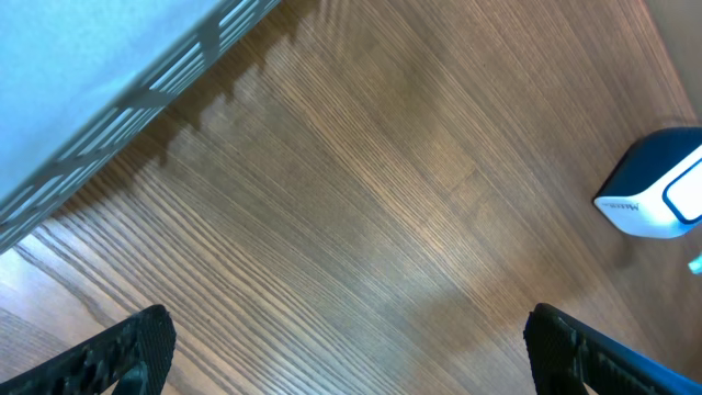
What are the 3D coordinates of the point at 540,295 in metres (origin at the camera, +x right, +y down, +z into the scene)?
(0.229, 0.119, 0.432)

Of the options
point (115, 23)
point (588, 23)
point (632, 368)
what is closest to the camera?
point (632, 368)

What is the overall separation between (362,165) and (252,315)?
0.574 feet

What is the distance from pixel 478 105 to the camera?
36.5 cm

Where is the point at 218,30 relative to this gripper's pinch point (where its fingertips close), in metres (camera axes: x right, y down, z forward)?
(-0.062, -0.113, 0.072)

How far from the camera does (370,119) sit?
13.17 inches

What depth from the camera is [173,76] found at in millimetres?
178

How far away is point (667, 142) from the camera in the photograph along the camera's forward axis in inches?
15.40

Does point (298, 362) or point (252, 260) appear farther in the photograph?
point (298, 362)

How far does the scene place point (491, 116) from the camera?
0.372m

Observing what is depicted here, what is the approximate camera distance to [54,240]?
0.912 feet

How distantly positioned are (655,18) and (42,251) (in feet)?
2.183

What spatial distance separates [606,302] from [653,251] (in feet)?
0.322

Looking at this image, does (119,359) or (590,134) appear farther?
(590,134)

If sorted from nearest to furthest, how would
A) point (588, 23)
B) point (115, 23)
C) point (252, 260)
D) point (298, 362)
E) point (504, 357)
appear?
point (115, 23), point (252, 260), point (298, 362), point (588, 23), point (504, 357)

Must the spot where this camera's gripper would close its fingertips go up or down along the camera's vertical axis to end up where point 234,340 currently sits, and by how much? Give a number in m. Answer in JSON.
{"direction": "down", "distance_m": 0.099}

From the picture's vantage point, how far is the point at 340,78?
1.054 ft

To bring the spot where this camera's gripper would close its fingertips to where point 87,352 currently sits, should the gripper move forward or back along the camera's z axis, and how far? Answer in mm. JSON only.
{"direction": "back", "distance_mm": 28}

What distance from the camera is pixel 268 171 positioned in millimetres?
316

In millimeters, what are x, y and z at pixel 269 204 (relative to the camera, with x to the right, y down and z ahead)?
(-75, 6, 320)

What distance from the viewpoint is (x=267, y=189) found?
1.042 feet

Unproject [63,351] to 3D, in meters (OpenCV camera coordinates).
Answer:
(-0.240, 0.127, 0.292)

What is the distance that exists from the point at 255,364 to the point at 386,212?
0.639 ft

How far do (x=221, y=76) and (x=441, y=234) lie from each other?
0.851 feet

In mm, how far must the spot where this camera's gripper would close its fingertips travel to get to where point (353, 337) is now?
292

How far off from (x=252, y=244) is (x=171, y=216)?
0.071 metres

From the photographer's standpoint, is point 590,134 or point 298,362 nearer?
point 298,362
